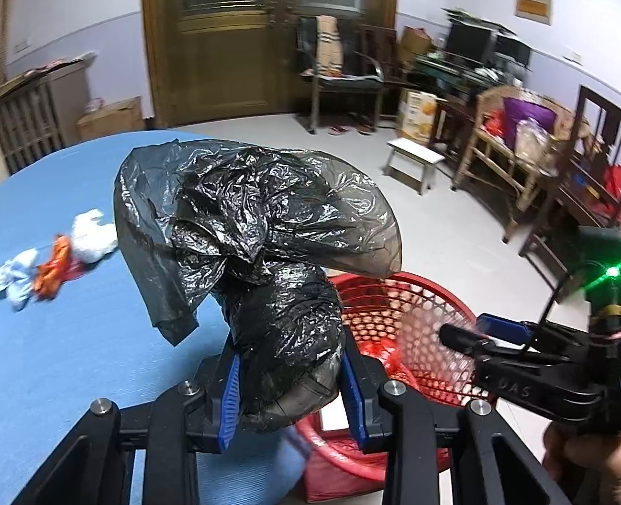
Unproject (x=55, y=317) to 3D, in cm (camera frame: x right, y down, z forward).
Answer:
(-25.6, 6.5, 20.9)

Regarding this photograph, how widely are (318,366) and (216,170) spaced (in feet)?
0.25

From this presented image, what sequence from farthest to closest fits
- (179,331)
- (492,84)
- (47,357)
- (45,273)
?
(492,84), (45,273), (47,357), (179,331)

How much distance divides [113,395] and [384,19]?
10.351ft

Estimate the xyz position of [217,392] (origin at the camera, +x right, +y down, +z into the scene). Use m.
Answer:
(-0.025, 0.038, 0.071)

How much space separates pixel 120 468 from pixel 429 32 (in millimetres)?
3382

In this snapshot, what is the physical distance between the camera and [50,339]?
190 mm

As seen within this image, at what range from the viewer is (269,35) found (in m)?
2.01

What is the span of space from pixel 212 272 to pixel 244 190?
0.03 meters

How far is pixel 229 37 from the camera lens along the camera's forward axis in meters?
1.92

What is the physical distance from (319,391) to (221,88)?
272.0cm

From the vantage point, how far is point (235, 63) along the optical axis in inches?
82.88

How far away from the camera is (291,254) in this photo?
101 mm

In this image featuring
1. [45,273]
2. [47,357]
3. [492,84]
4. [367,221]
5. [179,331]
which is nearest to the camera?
[179,331]

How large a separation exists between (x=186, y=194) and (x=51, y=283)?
0.878ft

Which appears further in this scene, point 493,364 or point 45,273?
point 45,273

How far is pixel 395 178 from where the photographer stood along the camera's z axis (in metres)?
1.73

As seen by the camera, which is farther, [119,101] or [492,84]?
[119,101]

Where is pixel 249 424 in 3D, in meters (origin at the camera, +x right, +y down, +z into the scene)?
(-0.020, 0.060, 0.088)

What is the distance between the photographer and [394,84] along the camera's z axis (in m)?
2.17

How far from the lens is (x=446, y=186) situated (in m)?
1.74

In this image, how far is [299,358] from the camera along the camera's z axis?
8.5 cm

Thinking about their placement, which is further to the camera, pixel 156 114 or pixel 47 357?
pixel 156 114
